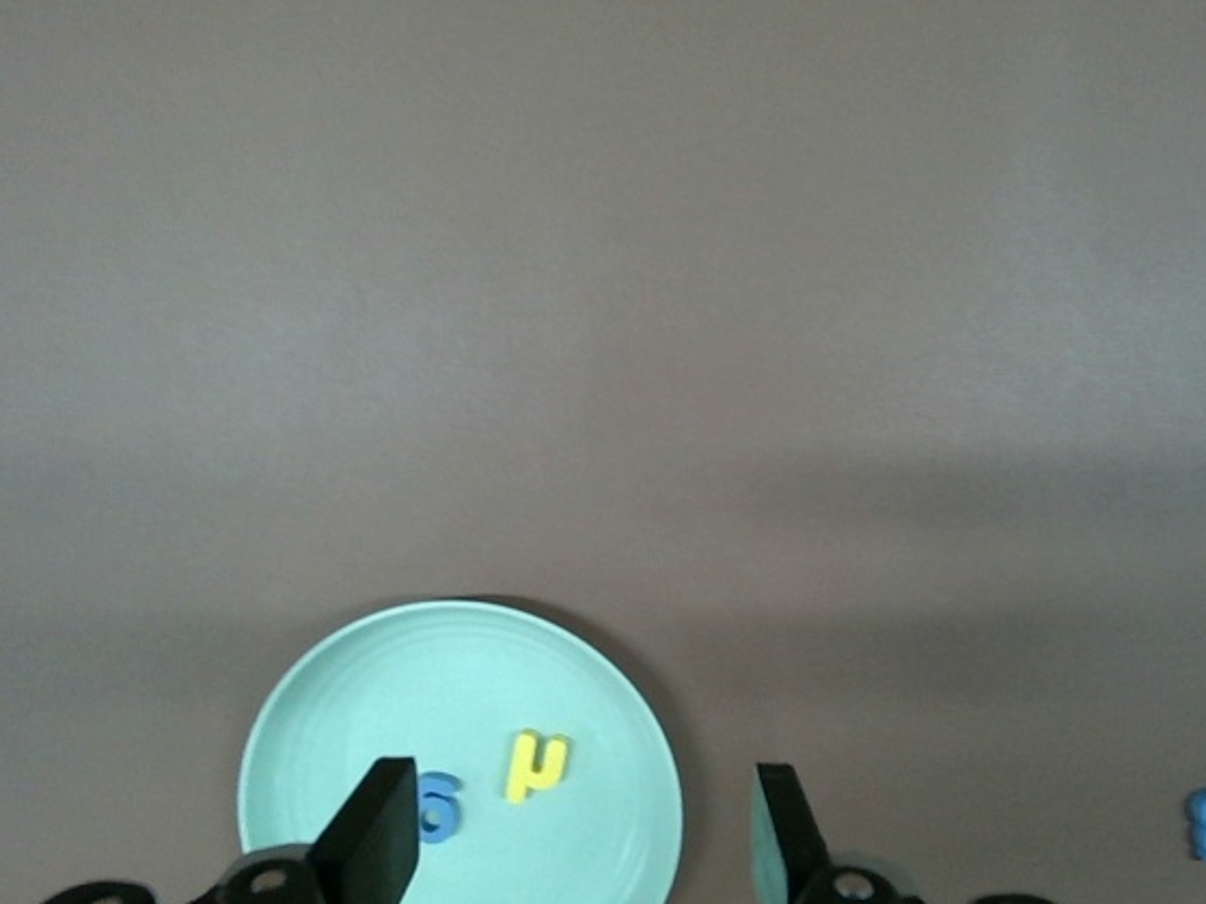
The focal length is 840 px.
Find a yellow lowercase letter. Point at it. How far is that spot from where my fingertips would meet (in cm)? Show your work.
Where the fingertips would meet: at (584, 823), depth ≈ 16.4 cm
Yellow lowercase letter: at (538, 764), depth ≈ 39.1 cm
Ahead = object depth − fingertip depth = 39.1 − 16.4 = 22.7 cm
Right of the fingertips ≈ -3.6 cm
Down from the fingertips ≈ 5.8 cm
Total distance = √(ahead² + right² + down²) = √(22.7² + (-3.6)² + 5.8²) = 23.7 cm
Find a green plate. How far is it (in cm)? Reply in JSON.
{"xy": [482, 672], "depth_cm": 38.8}
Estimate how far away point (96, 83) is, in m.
0.363
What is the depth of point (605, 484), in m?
0.383
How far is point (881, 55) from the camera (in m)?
0.362
